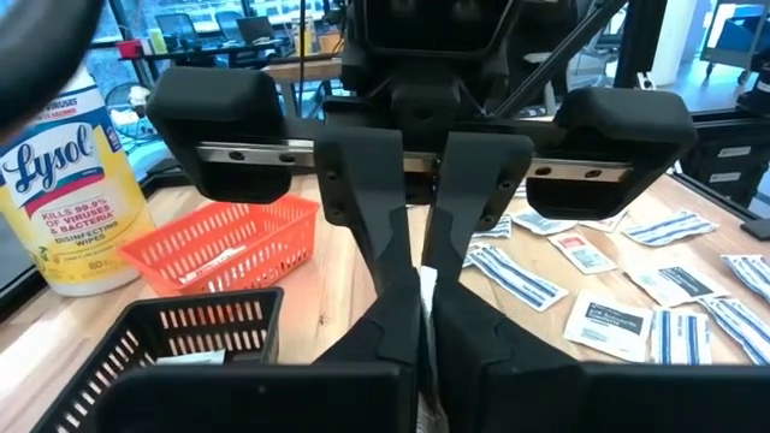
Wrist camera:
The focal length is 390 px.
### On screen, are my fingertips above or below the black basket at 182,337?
Above

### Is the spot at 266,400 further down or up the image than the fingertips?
Down

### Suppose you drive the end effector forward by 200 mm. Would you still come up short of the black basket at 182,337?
Nope

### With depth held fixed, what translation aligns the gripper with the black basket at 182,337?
Left 163 mm and down 124 mm

